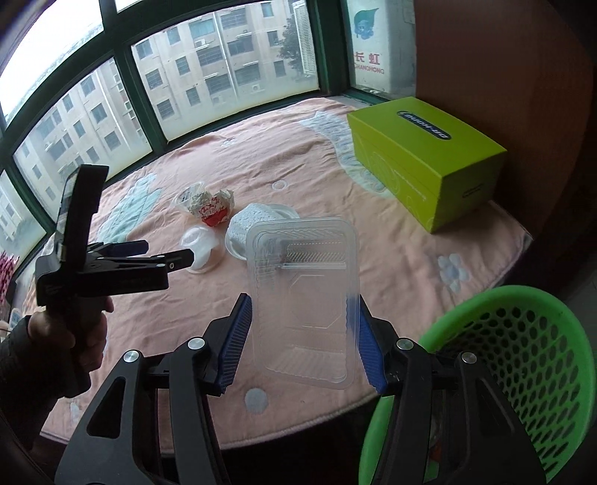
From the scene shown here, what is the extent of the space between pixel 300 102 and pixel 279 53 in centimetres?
19.8

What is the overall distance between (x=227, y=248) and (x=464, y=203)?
29.8 cm

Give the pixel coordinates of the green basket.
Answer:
(522, 373)

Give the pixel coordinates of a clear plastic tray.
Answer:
(304, 299)

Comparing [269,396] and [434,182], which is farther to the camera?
[434,182]

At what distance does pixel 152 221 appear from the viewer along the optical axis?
1.188ft

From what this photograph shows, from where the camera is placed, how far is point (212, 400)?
167 millimetres

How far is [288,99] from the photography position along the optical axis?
0.677 metres

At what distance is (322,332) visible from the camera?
140 millimetres

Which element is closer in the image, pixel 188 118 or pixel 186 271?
pixel 186 271

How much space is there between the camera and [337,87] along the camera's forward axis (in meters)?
0.672

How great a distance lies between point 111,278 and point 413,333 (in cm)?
25.5

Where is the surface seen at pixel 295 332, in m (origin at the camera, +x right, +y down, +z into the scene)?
(-0.003, 0.060, 0.144)

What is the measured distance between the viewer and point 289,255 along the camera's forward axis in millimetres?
149

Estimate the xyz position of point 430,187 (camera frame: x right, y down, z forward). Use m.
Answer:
(0.136, -0.056, 0.208)

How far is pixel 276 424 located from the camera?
0.149 meters

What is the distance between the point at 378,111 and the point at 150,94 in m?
0.645

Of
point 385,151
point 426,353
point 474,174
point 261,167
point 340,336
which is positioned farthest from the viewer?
point 261,167

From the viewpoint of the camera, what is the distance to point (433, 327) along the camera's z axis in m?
0.152
